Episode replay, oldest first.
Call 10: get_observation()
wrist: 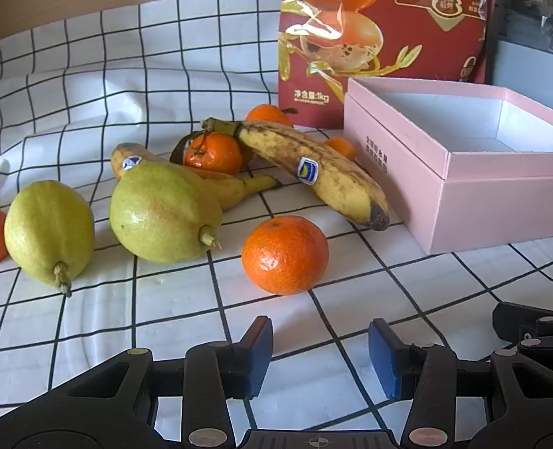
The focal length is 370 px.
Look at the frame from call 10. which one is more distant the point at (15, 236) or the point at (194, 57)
point at (194, 57)
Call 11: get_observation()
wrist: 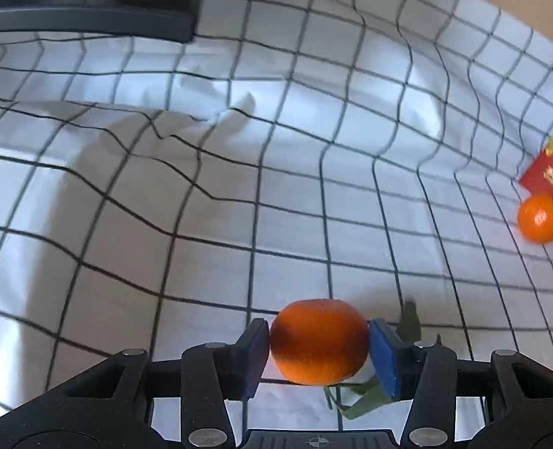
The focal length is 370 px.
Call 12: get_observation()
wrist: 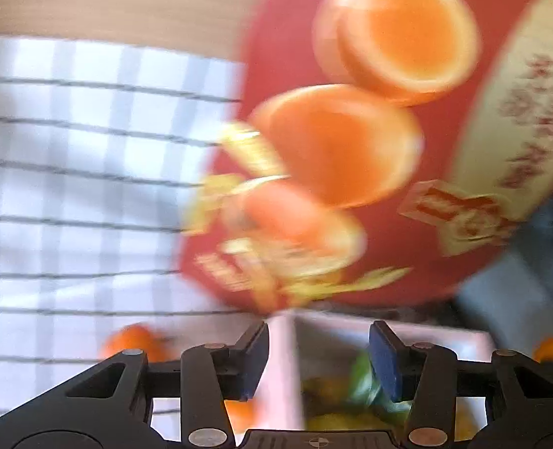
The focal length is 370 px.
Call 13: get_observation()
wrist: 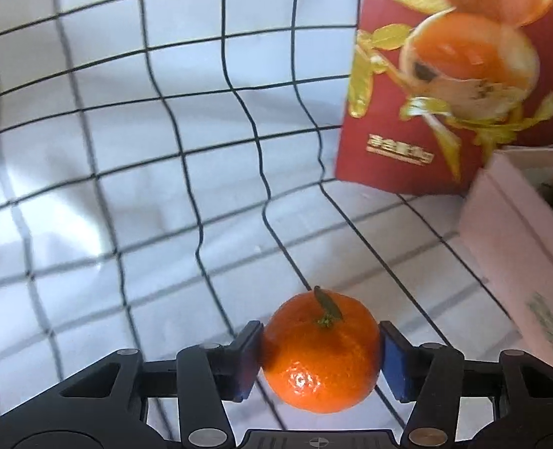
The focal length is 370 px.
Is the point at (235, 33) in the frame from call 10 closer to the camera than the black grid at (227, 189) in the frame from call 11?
Nope
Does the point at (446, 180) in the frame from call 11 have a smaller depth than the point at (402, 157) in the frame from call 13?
Nope
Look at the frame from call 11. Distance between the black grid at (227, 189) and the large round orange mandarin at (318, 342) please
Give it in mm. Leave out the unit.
151
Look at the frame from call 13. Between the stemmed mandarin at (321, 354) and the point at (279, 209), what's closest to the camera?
stemmed mandarin at (321, 354)
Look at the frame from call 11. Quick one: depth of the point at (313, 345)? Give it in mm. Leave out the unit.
130
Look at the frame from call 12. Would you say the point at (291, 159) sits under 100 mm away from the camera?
Nope
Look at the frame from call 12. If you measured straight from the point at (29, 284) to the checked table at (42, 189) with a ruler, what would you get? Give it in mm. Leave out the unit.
66
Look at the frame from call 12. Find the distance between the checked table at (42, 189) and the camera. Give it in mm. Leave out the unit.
221
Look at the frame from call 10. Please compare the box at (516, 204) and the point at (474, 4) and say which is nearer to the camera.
box at (516, 204)
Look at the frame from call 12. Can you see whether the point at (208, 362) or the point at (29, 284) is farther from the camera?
point at (29, 284)
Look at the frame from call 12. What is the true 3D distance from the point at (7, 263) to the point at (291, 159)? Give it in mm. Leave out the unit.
201
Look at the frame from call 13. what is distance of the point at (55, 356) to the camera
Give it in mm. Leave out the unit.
162
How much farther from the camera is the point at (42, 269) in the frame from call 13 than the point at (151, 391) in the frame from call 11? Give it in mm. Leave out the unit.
68
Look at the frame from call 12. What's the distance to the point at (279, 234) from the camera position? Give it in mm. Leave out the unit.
230
